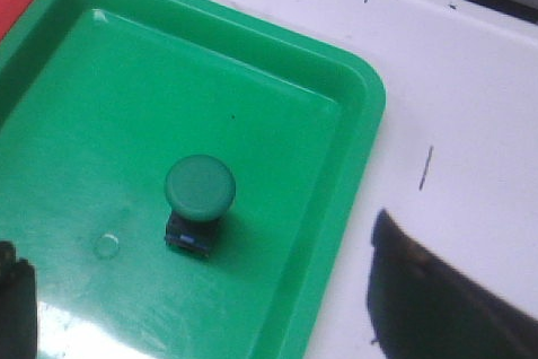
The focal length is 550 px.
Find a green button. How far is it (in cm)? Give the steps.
Pixel: (199, 183)
Edges: (166, 187), (235, 187)
Size in pixels = 235 − 166 = 69 px
True size ≈ 3.6 cm
Depth = focal length × true size ÷ size in pixels = 550 × 3.6 ÷ 69 = 28.7 cm
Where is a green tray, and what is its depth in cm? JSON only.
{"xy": [124, 76], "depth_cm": 41.5}
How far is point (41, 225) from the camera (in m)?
0.356
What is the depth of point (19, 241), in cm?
35.0
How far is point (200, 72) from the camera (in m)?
0.421
